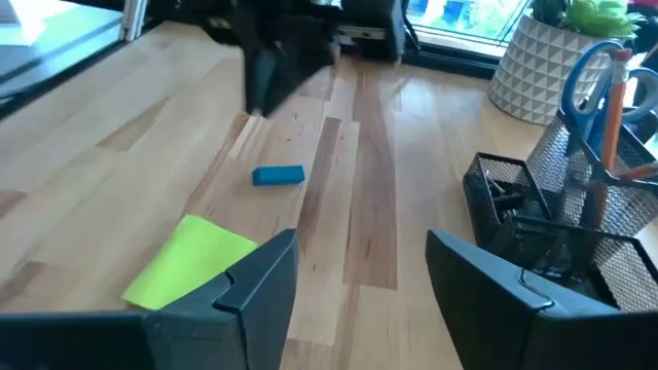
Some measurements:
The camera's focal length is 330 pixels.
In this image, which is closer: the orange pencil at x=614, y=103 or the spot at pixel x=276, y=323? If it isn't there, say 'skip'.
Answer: spot at pixel x=276, y=323
